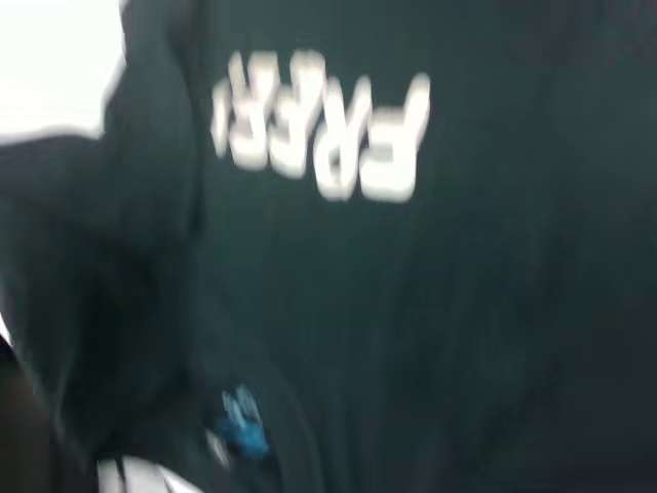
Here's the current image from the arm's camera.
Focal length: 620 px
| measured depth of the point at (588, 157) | 235 millimeters |
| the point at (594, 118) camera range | 233 millimeters |
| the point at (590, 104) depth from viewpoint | 234 millimeters |
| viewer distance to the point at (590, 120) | 234 millimeters |
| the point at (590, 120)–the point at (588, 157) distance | 14 millimeters |
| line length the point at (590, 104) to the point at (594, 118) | 6 millimeters |
